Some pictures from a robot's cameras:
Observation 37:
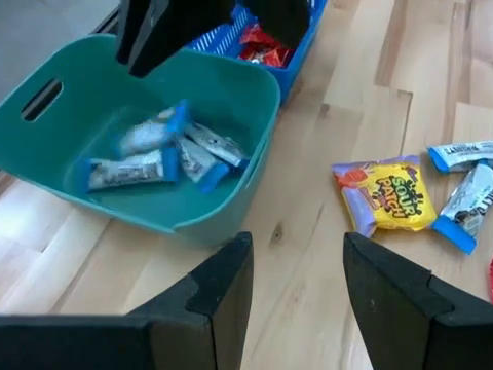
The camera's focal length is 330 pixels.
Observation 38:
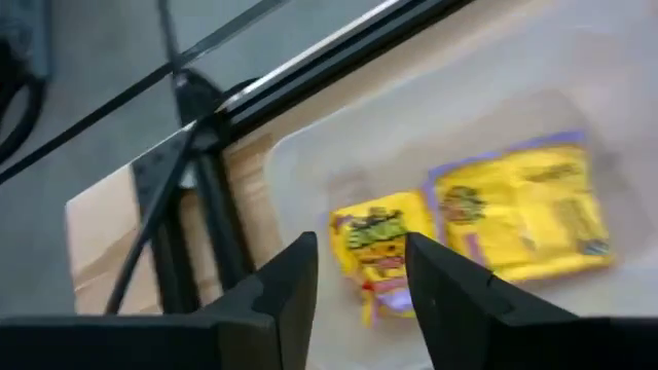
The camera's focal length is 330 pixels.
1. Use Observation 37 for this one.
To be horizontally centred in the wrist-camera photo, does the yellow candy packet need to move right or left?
left
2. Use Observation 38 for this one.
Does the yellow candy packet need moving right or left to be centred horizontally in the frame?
left
